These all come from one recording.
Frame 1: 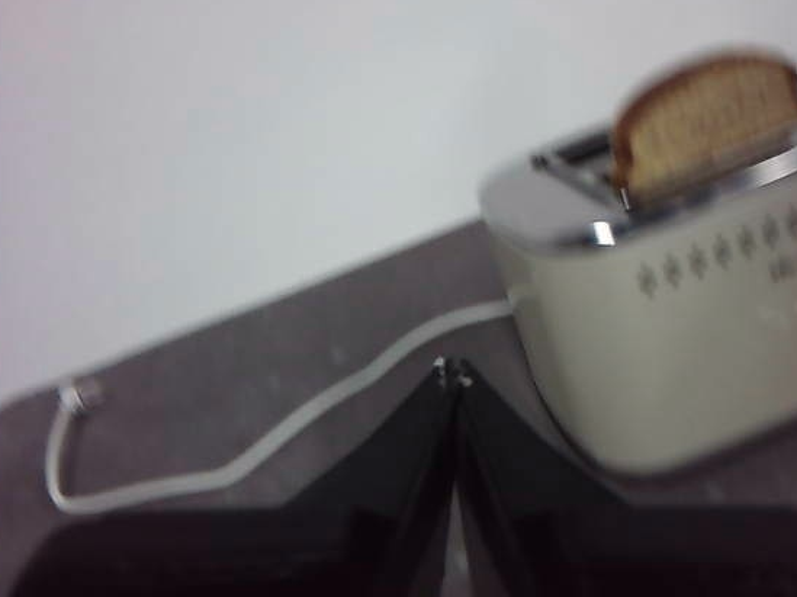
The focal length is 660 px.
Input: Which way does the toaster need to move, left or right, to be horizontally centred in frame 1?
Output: left
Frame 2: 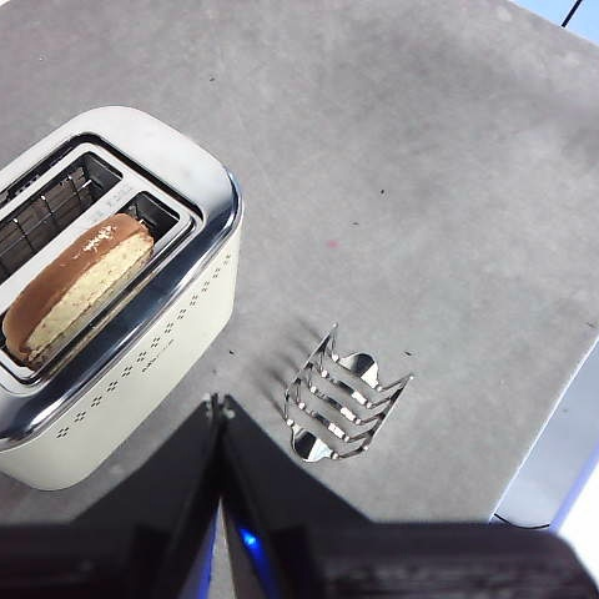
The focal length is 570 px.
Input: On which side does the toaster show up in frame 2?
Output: left
